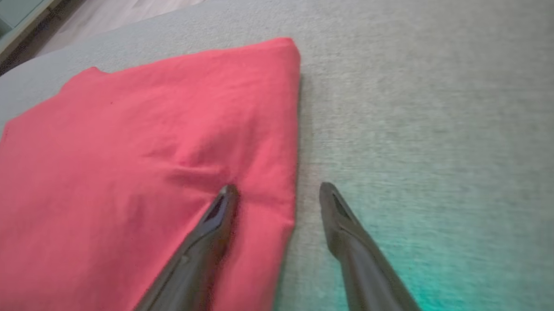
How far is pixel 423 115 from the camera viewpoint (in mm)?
108

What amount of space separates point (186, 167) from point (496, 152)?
0.126 m

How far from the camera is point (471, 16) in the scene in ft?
0.446

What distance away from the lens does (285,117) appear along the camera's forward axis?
0.105 m

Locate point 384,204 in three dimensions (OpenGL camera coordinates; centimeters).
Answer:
(4.4, -2.0, -9.3)

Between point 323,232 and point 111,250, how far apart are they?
0.080 metres

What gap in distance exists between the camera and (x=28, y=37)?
168.3 cm

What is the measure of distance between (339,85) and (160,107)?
9.3 cm

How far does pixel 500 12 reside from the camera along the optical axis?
0.435 feet

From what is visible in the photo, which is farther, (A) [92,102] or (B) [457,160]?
(A) [92,102]

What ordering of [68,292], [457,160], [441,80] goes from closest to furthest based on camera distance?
[68,292]
[457,160]
[441,80]

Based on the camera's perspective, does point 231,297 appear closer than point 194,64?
Yes

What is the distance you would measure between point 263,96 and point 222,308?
0.085 metres

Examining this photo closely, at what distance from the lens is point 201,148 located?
95mm

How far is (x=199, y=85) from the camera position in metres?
0.114

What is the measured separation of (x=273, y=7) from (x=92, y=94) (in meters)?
0.152

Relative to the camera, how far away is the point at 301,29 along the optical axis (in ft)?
0.551

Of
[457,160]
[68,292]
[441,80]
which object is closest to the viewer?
[68,292]

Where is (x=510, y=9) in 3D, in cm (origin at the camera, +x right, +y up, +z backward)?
(13.7, 8.6, -13.3)

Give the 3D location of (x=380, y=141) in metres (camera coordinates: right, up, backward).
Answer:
(0.047, 0.006, -0.107)

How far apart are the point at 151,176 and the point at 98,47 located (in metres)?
0.282

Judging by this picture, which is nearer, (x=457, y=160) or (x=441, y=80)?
(x=457, y=160)

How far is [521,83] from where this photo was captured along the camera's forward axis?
0.345ft
